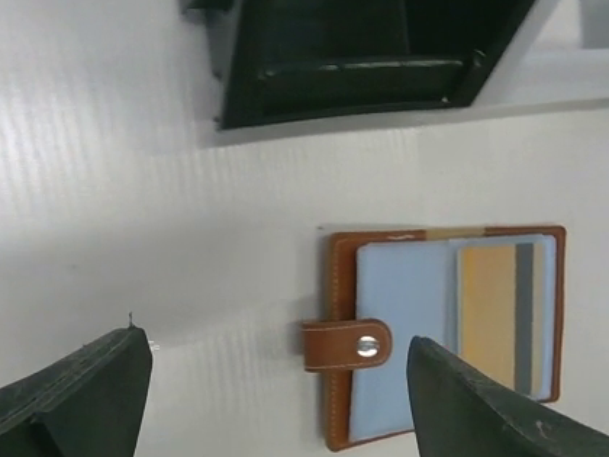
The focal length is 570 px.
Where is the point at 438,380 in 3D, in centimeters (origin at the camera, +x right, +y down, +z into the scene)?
(2.7, 3.1, 11.4)

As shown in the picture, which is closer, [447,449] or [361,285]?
[447,449]

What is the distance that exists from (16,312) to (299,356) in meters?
0.12

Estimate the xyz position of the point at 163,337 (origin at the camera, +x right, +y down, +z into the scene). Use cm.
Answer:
(-6.0, 4.6, 23.6)

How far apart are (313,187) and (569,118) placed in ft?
0.55

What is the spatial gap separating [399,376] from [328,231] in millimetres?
78

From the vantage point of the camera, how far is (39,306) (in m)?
0.22

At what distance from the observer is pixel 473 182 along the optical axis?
0.30 meters

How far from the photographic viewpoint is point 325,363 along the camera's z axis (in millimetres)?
241

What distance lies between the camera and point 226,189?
0.25 meters

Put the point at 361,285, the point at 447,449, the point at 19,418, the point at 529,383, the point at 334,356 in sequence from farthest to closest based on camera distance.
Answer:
1. the point at 529,383
2. the point at 361,285
3. the point at 334,356
4. the point at 447,449
5. the point at 19,418

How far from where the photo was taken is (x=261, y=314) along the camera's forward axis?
25.5cm

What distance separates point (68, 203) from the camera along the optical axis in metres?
0.22

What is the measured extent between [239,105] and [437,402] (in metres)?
0.13

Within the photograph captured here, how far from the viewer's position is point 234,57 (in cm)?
19.0

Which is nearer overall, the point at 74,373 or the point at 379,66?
the point at 74,373

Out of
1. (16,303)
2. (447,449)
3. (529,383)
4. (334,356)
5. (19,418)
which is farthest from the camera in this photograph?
(529,383)

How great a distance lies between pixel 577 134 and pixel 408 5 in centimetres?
13.5

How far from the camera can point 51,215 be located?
0.713 ft

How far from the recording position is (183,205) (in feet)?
0.78

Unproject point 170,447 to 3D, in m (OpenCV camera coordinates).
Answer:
(-0.058, 0.095, 0.238)

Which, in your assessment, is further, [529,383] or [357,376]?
[529,383]
